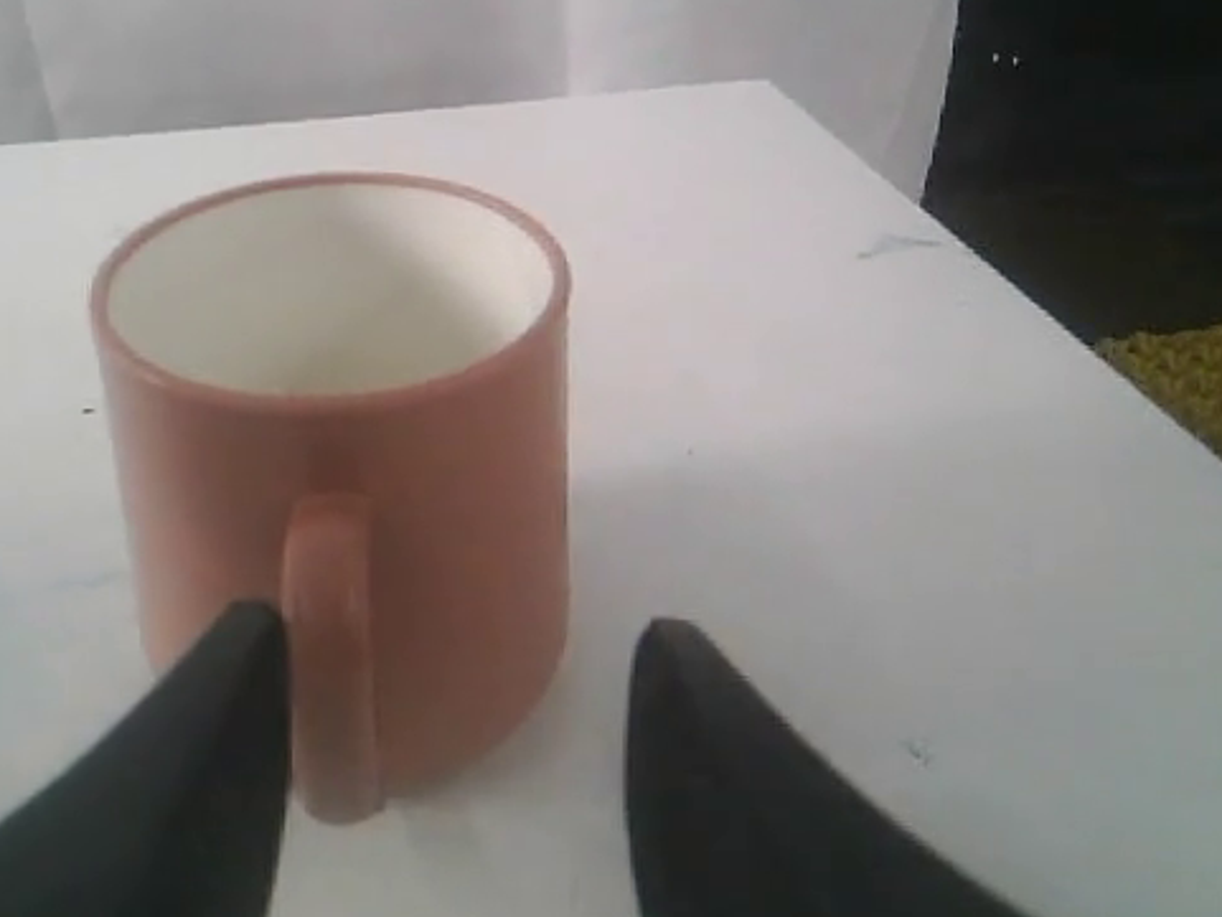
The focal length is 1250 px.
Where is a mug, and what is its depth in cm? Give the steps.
Location: (331, 349)
Edge pixels: (311, 177), (410, 792)
Span in pixels = √((410 - 311)² + (792 - 177)²) = 623 px
Actual span ≈ 11.7 cm
Depth = focal length × actual span / span in pixels = 1250 × 11.7 / 623 = 23.5 cm
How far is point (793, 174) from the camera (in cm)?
46.4
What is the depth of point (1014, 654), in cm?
26.1
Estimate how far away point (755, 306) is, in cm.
38.4
